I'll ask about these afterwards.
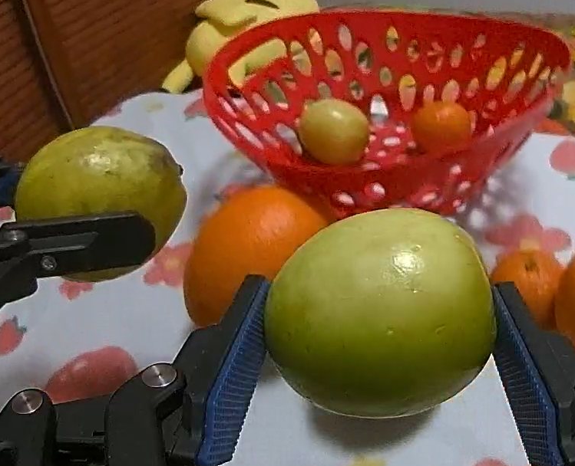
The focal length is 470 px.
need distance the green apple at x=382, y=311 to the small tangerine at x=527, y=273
About 15.5 cm
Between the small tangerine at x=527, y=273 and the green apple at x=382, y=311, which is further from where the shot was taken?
The small tangerine
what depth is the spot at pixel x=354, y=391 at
About 9.7 cm
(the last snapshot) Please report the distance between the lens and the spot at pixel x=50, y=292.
About 33.5 cm
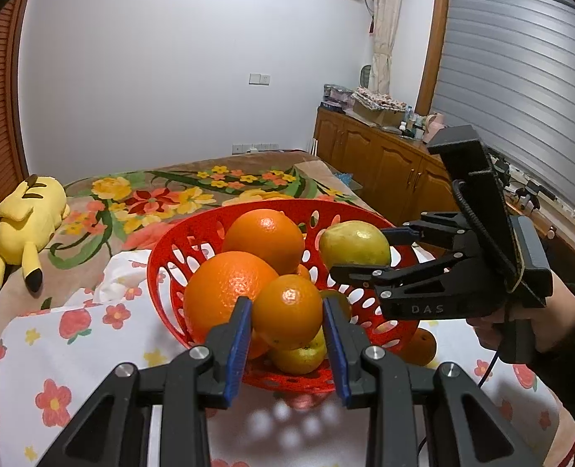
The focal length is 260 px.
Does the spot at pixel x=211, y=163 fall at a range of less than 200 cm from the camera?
Yes
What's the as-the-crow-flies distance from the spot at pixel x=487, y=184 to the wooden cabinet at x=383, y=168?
About 166.9 cm
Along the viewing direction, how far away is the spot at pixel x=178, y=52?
About 135.4 cm
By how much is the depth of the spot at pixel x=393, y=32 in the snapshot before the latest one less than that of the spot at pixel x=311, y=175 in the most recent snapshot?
94.3 cm
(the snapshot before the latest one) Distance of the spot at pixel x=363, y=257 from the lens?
About 9.7 cm
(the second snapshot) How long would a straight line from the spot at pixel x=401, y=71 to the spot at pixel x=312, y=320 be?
About 228.4 cm
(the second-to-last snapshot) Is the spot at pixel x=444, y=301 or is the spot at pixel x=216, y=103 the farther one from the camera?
The spot at pixel x=216, y=103
